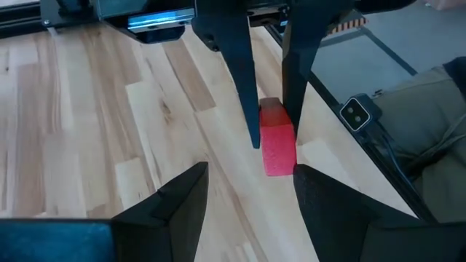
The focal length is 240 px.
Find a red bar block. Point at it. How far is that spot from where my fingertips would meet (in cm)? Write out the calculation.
Where the fingertips would meet: pixel (256, 174), depth ≈ 11.0 cm
Red bar block: pixel (277, 129), depth ≈ 11.1 cm
Forward = object depth - fingertip depth = 11.1 - 11.0 = 0.1 cm
Right of the fingertips ≈ 1.0 cm
Down from the fingertips ≈ -2.1 cm
Total distance = √(forward² + right² + down²) = √(0.1² + 1.0² + (-2.1)²) = 2.3 cm
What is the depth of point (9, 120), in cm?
36.4
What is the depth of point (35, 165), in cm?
32.9
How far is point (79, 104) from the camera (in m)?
0.389
